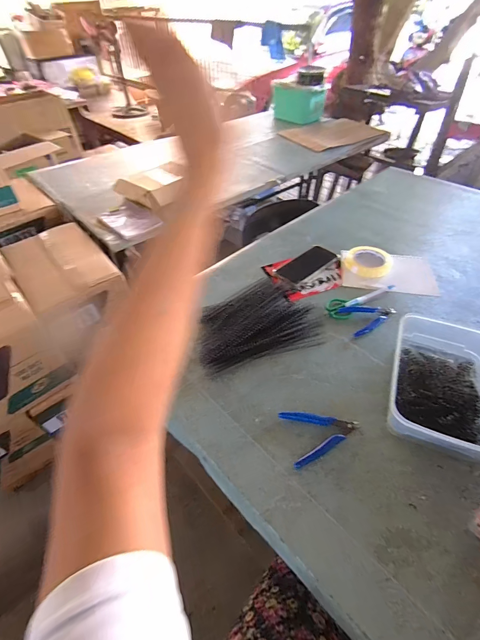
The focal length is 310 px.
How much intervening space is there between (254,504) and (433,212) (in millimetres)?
1037

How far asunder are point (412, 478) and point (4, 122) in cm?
283.5

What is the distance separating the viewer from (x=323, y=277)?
76.1 centimetres

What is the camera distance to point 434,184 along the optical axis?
1.106 m

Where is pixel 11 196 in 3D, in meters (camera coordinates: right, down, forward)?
(-0.955, -0.517, 1.310)

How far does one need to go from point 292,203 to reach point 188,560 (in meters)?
1.122

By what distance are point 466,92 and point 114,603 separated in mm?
2614

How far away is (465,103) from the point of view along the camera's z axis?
185.2 centimetres

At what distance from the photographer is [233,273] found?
78.2 cm

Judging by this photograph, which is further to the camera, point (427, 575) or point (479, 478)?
point (479, 478)

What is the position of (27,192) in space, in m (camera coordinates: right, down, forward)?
(-0.918, -0.553, 1.360)

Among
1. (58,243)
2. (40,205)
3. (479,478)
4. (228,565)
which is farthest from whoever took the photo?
(40,205)

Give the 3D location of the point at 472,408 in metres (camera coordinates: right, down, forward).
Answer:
(0.362, 0.138, 0.488)

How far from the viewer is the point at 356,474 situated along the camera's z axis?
45.1cm

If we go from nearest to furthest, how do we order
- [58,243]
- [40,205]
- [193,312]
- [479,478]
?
[193,312], [479,478], [58,243], [40,205]

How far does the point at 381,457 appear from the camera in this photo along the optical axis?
18.30 inches

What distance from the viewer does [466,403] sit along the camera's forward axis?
0.496 m

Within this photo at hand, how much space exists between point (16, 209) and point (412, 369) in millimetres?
1565

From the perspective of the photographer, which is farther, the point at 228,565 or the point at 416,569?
the point at 228,565

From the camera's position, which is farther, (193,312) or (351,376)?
(351,376)

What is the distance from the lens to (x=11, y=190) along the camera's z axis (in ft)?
4.276

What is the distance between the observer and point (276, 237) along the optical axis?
2.964 feet

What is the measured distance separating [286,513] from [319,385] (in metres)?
0.216
